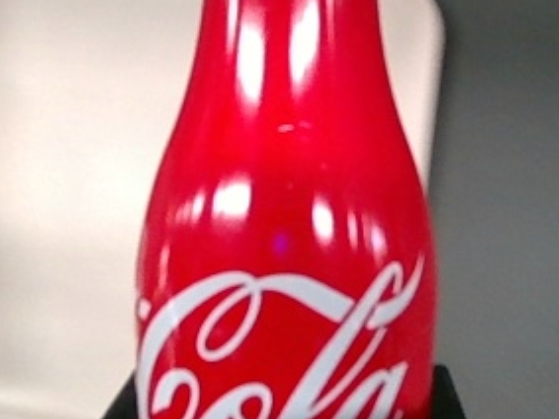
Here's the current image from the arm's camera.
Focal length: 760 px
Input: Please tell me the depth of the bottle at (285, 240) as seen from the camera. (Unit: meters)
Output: 0.109 m
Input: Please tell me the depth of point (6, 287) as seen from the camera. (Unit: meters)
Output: 0.442 m
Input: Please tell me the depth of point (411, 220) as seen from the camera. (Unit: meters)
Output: 0.117 m
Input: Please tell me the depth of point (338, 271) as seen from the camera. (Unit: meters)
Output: 0.110 m
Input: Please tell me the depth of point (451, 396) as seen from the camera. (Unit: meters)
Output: 0.135 m
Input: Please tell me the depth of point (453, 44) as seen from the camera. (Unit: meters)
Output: 0.385 m
